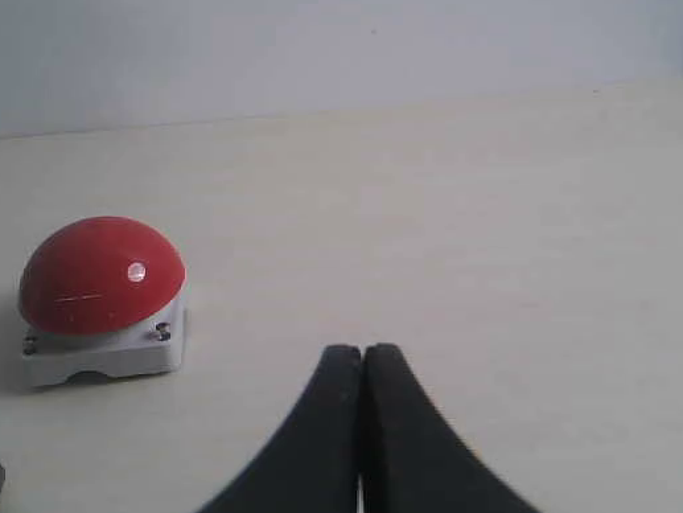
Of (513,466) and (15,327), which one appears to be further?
(15,327)

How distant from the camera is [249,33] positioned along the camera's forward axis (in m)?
0.633

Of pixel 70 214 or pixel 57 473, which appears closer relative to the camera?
pixel 57 473

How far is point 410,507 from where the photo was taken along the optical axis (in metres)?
0.071

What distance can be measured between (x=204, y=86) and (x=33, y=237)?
0.237m

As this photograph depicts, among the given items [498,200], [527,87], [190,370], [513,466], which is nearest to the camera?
[513,466]

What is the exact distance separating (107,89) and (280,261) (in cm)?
31.4

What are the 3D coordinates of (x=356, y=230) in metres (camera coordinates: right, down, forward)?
(0.011, -0.020, 0.504)

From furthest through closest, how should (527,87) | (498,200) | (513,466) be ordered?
(527,87)
(498,200)
(513,466)

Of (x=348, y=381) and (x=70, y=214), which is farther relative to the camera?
(x=70, y=214)

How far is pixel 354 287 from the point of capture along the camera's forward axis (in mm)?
447

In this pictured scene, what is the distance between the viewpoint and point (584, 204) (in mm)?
517

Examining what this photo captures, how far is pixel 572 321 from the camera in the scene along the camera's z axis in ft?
1.340

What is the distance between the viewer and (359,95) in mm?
685

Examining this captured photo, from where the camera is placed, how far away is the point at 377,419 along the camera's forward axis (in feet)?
0.305

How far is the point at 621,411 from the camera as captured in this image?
1.154ft

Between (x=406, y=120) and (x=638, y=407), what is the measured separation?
1.281ft

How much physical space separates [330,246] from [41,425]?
219 millimetres

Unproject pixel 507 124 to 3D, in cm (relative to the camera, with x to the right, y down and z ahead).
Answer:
(16.7, -13.2, 64.2)

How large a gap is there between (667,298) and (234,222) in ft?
1.042

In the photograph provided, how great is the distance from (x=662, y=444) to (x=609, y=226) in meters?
0.199

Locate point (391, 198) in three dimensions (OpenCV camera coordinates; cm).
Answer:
(4.2, -4.8, 53.9)

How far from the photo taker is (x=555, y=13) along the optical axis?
65.0 cm
